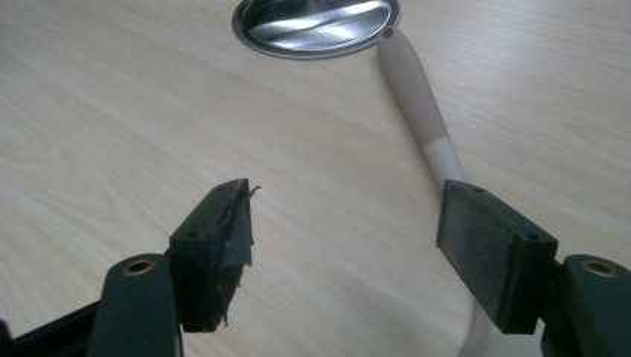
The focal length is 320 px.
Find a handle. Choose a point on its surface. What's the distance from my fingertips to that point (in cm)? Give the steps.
Where the fingertips would meet: at (340, 197), depth ≈ 11.2 cm
Handle: at (412, 82), depth ≈ 21.5 cm
Forward = object depth − fingertip depth = 21.5 − 11.2 = 10.3 cm
Right of the fingertips ≈ 5.7 cm
Down from the fingertips ≈ -7.0 cm
Distance = √(forward² + right² + down²) = √(10.3² + 5.7² + (-7.0)²) = 13.7 cm
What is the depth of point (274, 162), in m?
0.19
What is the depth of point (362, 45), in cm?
25.2
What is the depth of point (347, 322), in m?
0.14
